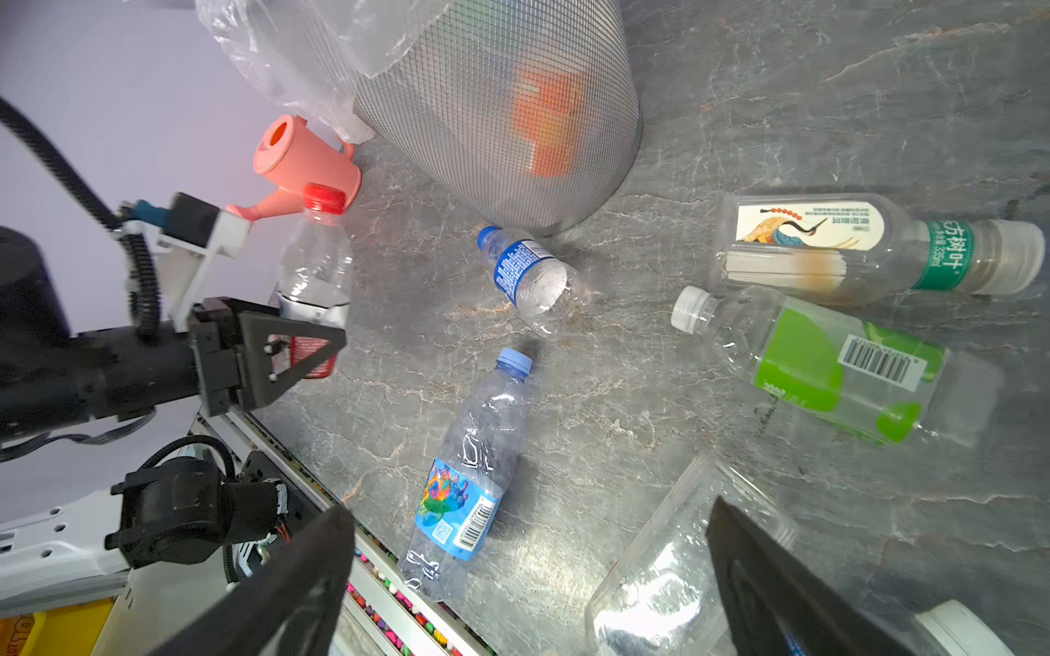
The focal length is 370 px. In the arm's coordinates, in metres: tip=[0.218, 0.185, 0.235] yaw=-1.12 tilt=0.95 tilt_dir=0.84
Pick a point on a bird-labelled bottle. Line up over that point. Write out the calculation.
Bird-labelled bottle: pixel (823, 244)
Going straight down, the gripper lands at: (666, 492)
Offset right in the picture ≈ 0.121 m
Offset up in the picture ≈ 0.133 m
Picture right, in the arm's axes = (cos(yaw), sin(yaw)) = (cos(-1.12), sin(-1.12)) = (0.436, -0.900)
Picture up, in the arm's axes = (-sin(yaw), cos(yaw)) = (0.900, 0.436)
Move = offset right × picture right + offset up × picture up = 0.121 × (0.436, -0.900) + 0.133 × (0.900, 0.436) = (0.172, -0.051) m
New position = tip + move = (0.218, 0.185) + (0.172, -0.051) = (0.390, 0.134) m
Distance to move = √(0.172² + (-0.051)²) = 0.179 m
Lined up to begin with (within 0.02 m)? 0.179 ≥ 0.02, so no
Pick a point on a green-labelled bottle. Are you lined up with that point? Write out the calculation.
Green-labelled bottle: pixel (835, 364)
Going straight down, the gripper lands at: (666, 492)
Offset right in the picture ≈ 0.110 m
Offset up in the picture ≈ 0.064 m
Picture right, in the arm's axes = (cos(yaw), sin(yaw)) = (cos(-1.12), sin(-1.12)) = (0.436, -0.900)
Picture up, in the arm's axes = (-sin(yaw), cos(yaw)) = (0.900, 0.436)
Move = offset right × picture right + offset up × picture up = 0.110 × (0.436, -0.900) + 0.064 × (0.900, 0.436) = (0.106, -0.071) m
New position = tip + move = (0.218, 0.185) + (0.106, -0.071) = (0.324, 0.114) m
Distance to move = √(0.106² + (-0.071)²) = 0.128 m
Lined up (within 0.02 m)? 0.128 ≥ 0.02, so no
